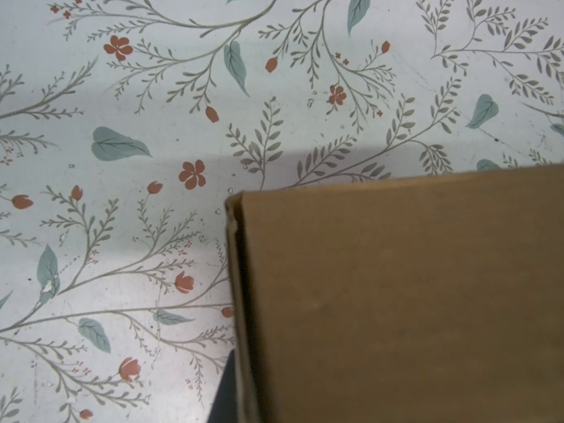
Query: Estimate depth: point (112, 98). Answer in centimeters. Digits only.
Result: 14.6
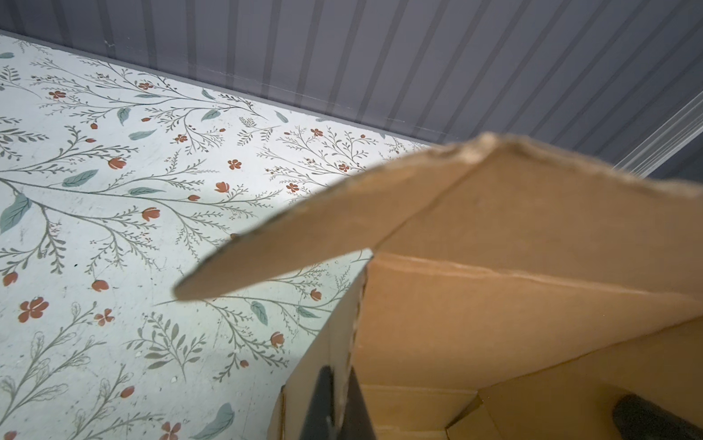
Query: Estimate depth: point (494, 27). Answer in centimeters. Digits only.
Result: 45.5
